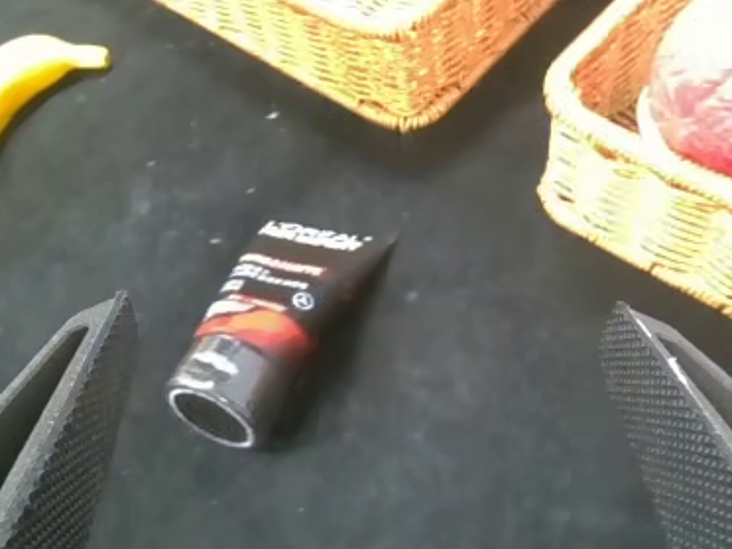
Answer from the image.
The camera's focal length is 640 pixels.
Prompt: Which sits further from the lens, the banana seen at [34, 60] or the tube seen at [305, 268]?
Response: the banana

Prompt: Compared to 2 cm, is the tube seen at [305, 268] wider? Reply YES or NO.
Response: YES

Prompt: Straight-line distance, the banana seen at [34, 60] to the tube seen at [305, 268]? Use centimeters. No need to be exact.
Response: 28 cm

